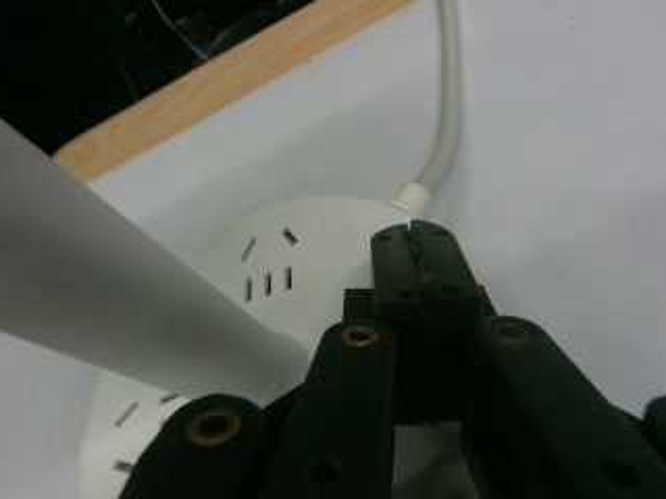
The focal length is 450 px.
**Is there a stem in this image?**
Yep.

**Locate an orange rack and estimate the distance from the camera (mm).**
Not in frame.

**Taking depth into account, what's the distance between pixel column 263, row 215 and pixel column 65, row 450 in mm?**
114 millimetres.

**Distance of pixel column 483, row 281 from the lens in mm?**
135 millimetres.

